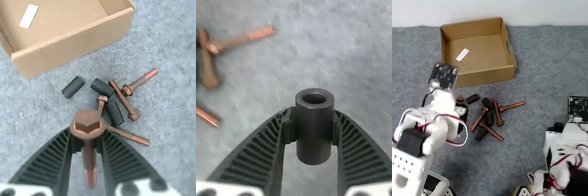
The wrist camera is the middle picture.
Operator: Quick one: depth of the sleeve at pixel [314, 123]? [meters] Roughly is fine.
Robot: 0.12m
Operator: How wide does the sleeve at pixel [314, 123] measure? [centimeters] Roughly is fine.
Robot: 2cm
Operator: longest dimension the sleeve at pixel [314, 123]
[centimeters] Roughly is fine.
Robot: 4cm
